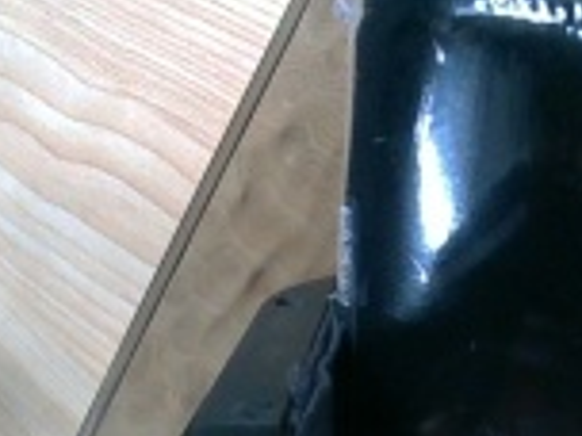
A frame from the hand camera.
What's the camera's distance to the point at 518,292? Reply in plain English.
I'd estimate 0.076 m.
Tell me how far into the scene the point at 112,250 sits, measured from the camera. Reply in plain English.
0.291 m or so.
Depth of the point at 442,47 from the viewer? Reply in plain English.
Maybe 0.079 m.
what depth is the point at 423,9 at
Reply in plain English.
Around 0.081 m.
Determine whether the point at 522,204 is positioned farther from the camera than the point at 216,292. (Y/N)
N
